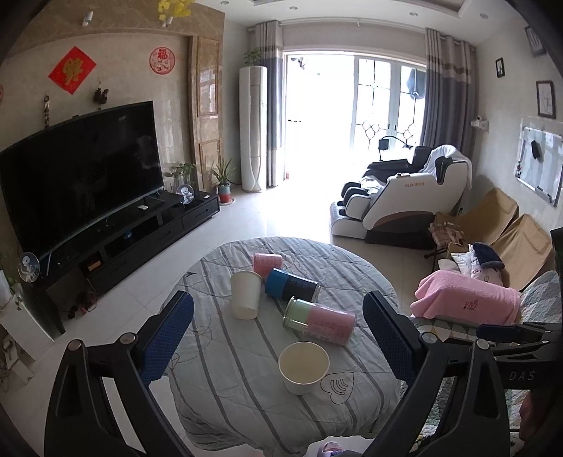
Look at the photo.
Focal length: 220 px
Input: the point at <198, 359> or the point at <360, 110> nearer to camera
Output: point at <198, 359>
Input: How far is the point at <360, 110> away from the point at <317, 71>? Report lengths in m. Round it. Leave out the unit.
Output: 1.0
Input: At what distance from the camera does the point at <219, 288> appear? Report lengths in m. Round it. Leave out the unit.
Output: 0.5
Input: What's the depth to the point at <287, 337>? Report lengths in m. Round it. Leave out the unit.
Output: 0.4
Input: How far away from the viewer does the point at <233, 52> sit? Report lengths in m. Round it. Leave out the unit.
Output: 2.1
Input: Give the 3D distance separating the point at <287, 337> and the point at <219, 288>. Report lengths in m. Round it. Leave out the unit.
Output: 0.2
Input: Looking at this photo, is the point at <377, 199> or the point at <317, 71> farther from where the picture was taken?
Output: point at <317, 71>
